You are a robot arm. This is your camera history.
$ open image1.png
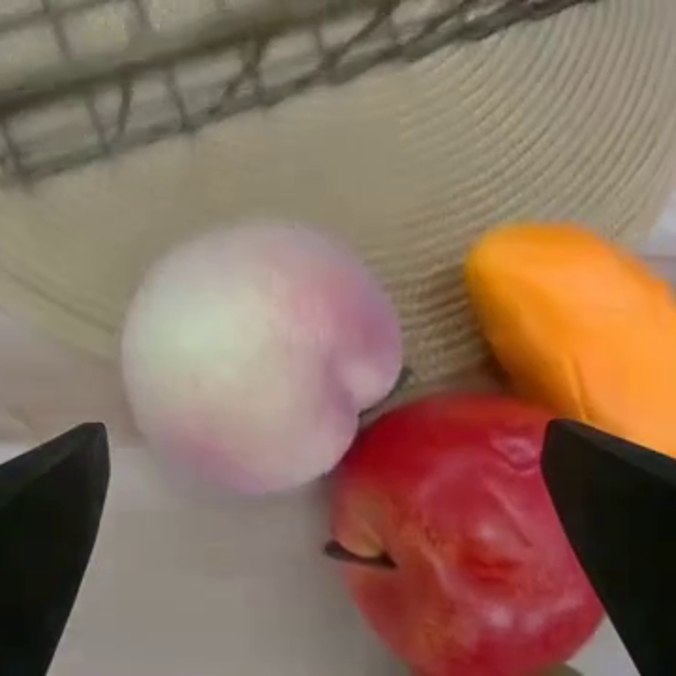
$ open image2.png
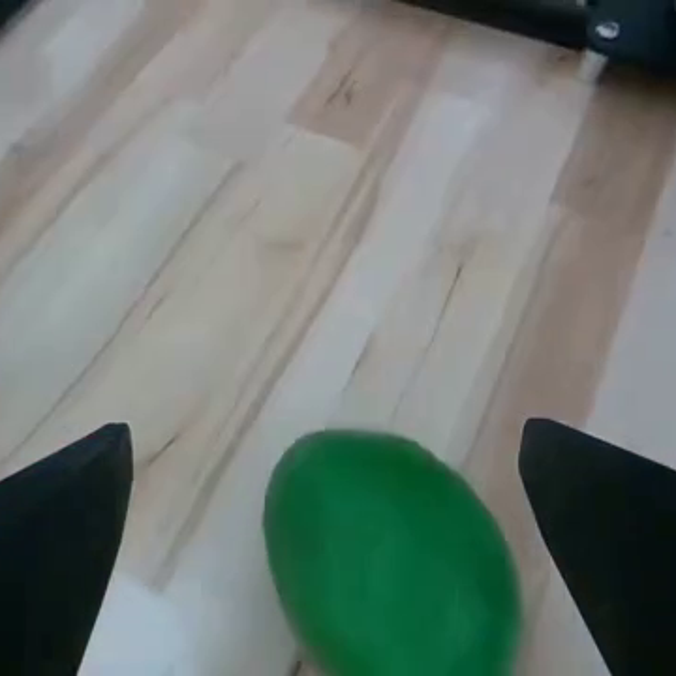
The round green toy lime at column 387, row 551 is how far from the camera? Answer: 15.7 centimetres
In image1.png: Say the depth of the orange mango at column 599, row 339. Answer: 18.0 centimetres
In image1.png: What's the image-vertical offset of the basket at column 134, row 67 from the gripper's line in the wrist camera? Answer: 7.4 centimetres up
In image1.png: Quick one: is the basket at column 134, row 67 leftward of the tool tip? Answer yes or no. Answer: Yes
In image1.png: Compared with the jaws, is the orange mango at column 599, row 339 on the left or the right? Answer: Right
